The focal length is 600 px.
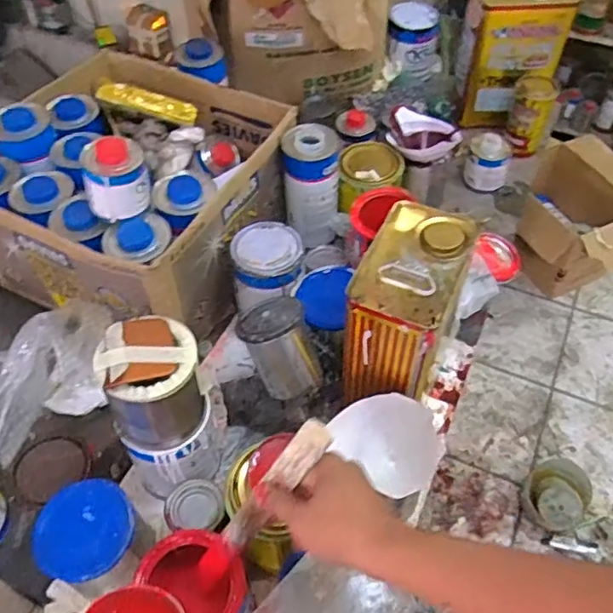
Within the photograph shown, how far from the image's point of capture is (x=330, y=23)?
3.447 feet

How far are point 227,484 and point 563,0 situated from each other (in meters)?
0.980

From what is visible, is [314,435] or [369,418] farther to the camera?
[369,418]

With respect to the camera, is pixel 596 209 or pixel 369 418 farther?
pixel 596 209

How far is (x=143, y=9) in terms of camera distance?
93.29 inches

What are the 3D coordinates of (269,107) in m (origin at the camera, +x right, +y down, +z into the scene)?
(-0.060, -0.320, 0.975)

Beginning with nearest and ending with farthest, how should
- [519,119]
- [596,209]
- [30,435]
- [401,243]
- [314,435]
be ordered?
1. [314,435]
2. [401,243]
3. [30,435]
4. [519,119]
5. [596,209]

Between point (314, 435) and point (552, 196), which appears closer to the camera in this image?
point (314, 435)

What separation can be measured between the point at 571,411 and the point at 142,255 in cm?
133.8

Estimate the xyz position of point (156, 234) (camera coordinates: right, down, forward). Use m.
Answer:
(-0.189, -0.090, 0.759)

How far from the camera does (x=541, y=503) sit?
4.428ft

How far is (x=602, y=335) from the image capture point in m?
1.798

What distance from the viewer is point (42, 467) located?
31.04 inches

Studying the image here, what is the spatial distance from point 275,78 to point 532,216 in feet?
2.903

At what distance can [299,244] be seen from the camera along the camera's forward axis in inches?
33.53

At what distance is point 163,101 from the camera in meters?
0.955

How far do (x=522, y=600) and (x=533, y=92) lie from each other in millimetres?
939

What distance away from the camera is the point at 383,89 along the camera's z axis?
1263 mm

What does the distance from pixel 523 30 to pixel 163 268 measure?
2.571 ft

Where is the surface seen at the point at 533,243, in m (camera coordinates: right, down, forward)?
(0.647, -0.178, 1.724)

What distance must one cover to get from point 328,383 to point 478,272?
11.74 inches

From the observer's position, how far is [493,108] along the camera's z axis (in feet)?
3.774

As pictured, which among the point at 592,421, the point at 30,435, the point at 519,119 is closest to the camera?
the point at 30,435
